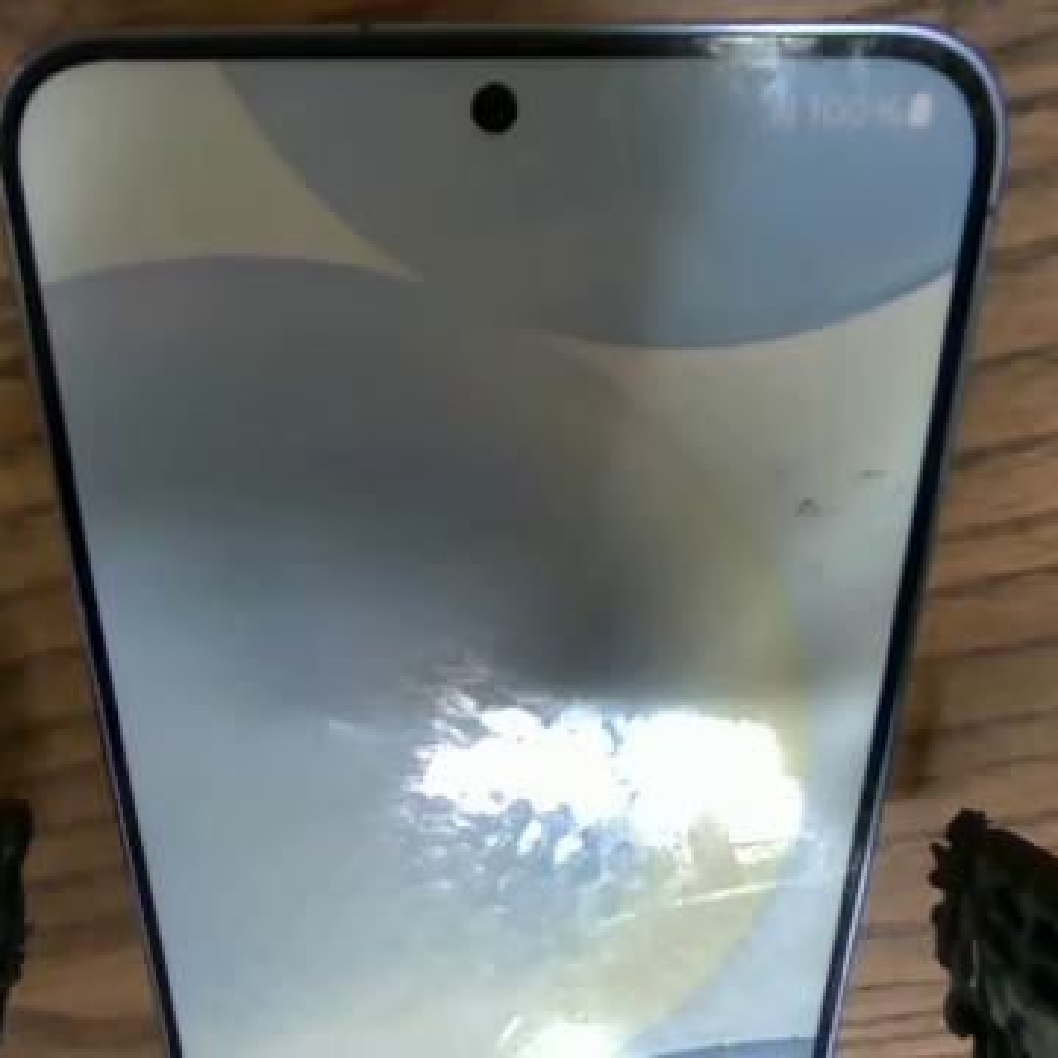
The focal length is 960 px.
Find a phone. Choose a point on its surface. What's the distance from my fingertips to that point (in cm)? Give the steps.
Where the fingertips would meet: at (486, 868), depth ≈ 9.5 cm
Phone: at (504, 295), depth ≈ 7.5 cm
Ahead = object depth − fingertip depth = 7.5 − 9.5 = -2.0 cm
Right of the fingertips ≈ 0.2 cm
Down from the fingertips ≈ -5.2 cm
Straight-line distance = √(ahead² + right² + down²) = √((-2.0)² + 0.2² + (-5.2)²) = 5.6 cm
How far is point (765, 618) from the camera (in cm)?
8.6
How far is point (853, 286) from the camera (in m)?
0.07
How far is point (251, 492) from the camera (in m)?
0.08
